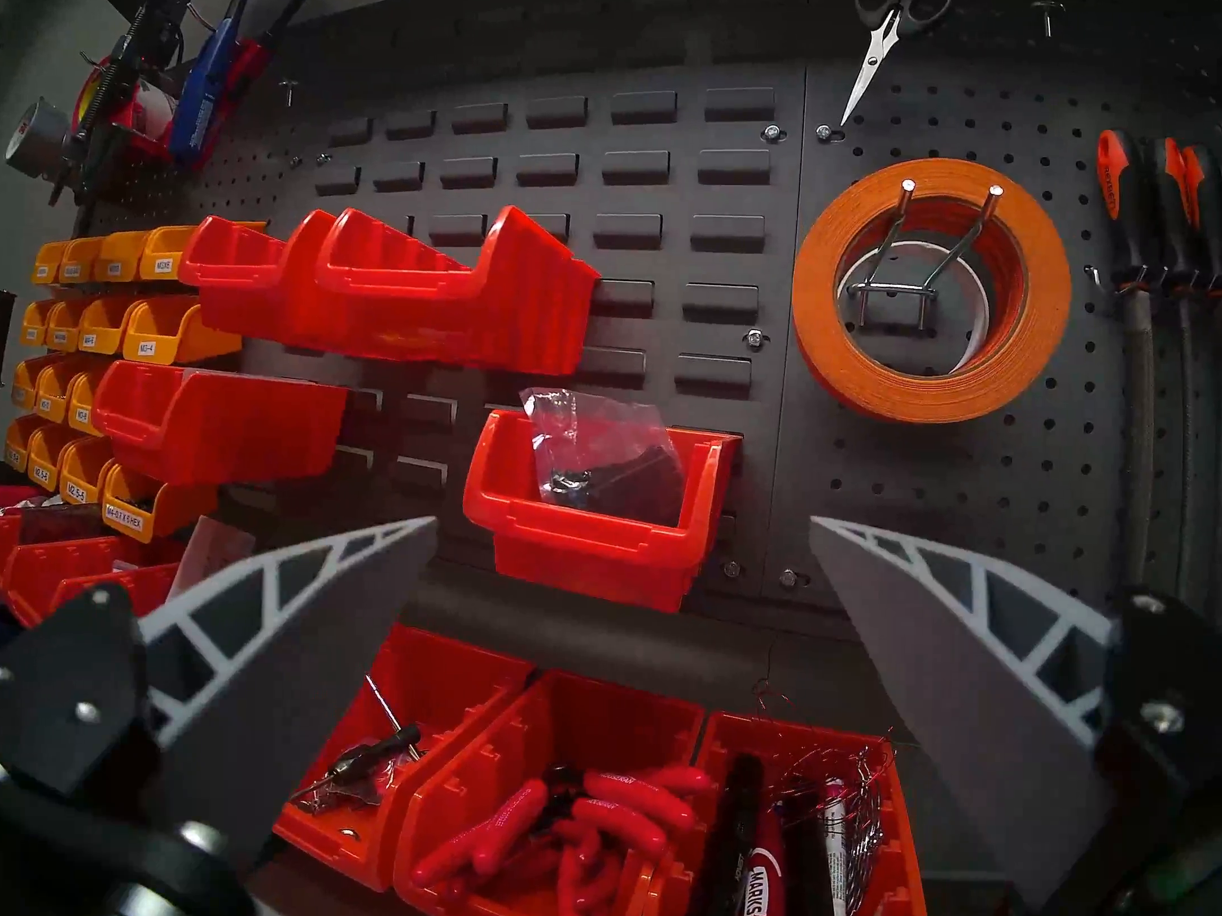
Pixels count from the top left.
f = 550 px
> After turning the picture upside down, would the scissors end up nearer the top edge than the orange tape roll?
(a) no (b) yes
a
> Does the right half of the photo contain less or more of the orange tape roll than the left half?
(a) more (b) less
a
> If a torch held at the camera lights two identical objects, which ends up lit more strongly, the scissors or the orange tape roll?
(a) the scissors (b) the orange tape roll
b
